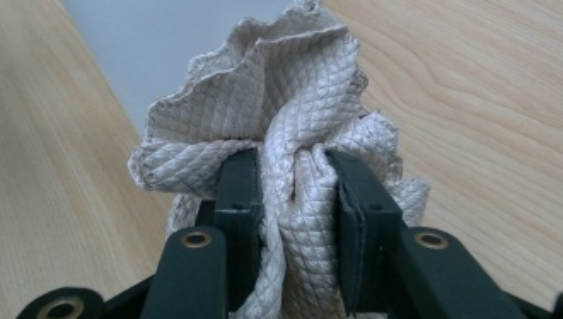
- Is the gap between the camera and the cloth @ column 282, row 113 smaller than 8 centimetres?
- no
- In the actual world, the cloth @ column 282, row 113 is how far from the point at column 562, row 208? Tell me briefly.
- ~14.6 centimetres
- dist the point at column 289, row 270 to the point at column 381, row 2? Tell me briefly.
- Roughly 23.3 centimetres in a straight line.
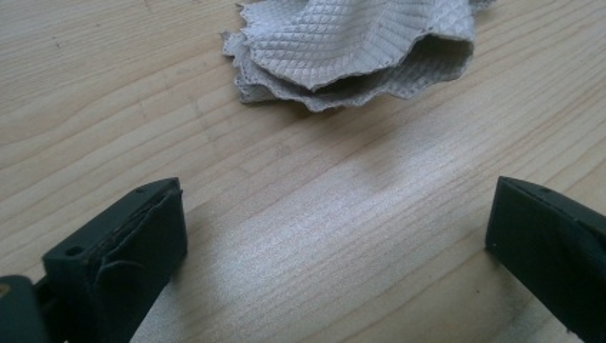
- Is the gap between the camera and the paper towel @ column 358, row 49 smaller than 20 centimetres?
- yes
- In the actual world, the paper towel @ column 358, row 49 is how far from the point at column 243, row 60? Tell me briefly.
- ~4.7 centimetres
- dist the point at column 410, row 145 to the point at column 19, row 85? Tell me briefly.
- Roughly 15.5 centimetres in a straight line.
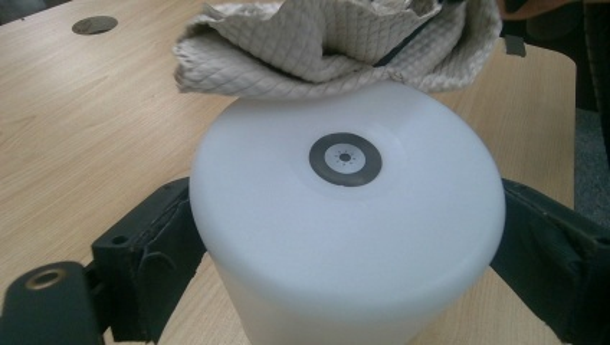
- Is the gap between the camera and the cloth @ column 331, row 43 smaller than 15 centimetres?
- yes
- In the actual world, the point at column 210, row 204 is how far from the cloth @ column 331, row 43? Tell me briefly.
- ~5.2 centimetres
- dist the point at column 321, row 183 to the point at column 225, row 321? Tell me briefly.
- Roughly 13.5 centimetres in a straight line.
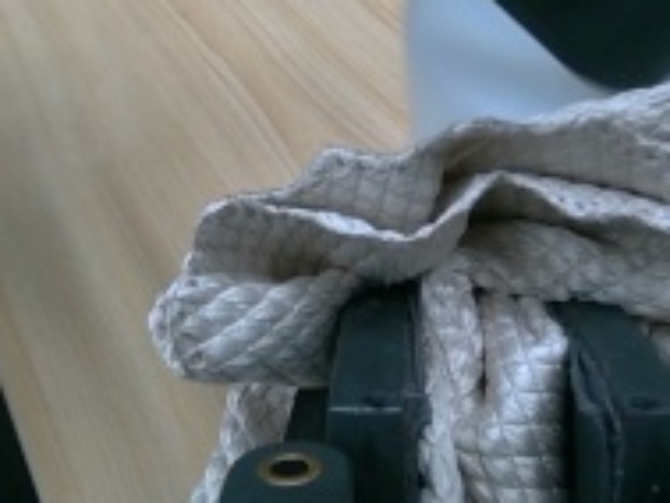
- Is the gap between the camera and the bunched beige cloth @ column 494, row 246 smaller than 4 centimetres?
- no
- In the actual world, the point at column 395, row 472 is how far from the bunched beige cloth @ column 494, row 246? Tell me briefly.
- ~3.6 centimetres
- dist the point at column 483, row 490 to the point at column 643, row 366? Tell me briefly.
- Roughly 2.2 centimetres in a straight line.
